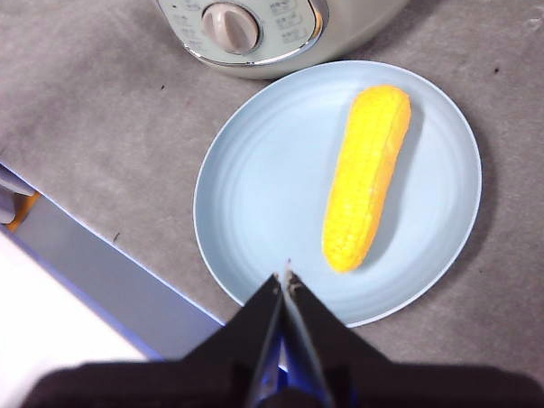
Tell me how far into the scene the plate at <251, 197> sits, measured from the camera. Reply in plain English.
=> 32.0 cm.
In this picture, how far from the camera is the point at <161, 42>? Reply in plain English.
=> It's 44.6 cm away.
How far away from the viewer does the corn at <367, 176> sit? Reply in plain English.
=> Depth: 25.3 cm.
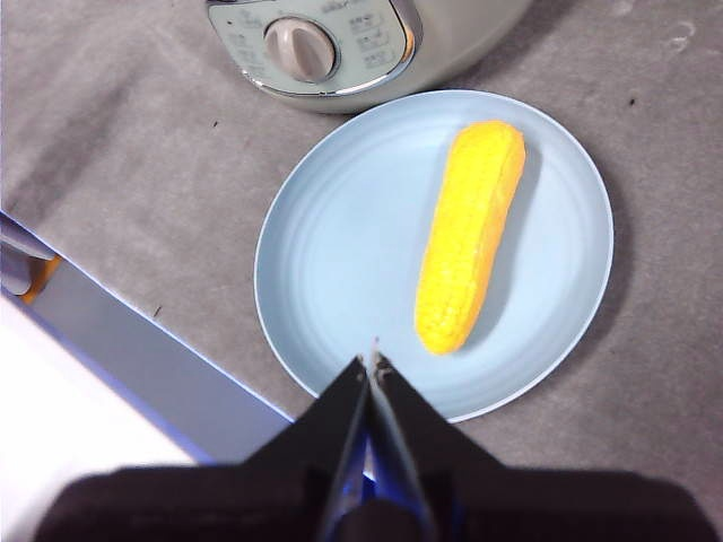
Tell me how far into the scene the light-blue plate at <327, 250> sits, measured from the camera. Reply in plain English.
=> 32.3 cm.
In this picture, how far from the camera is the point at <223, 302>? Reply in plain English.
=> It's 34.1 cm away.
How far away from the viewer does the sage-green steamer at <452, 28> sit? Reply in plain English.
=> Depth: 28.7 cm.
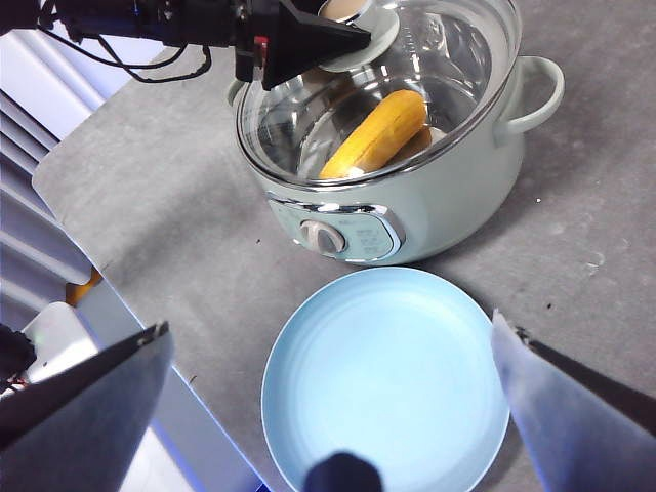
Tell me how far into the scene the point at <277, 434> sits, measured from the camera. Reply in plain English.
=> 37.4 cm.
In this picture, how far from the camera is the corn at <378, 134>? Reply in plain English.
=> It's 42.1 cm away.
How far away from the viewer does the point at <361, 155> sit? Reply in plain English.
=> Depth: 41.8 cm.
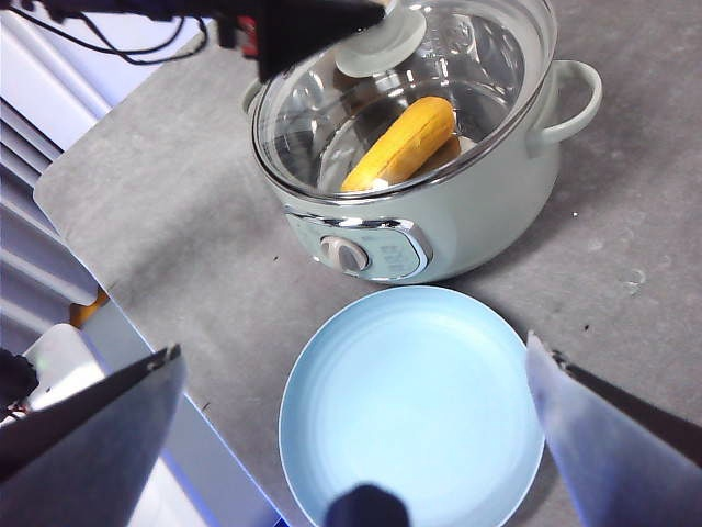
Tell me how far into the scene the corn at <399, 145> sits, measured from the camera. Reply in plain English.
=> 42.1 cm.
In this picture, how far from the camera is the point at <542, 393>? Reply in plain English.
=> It's 12.4 cm away.
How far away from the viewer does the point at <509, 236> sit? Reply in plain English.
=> Depth: 39.3 cm.
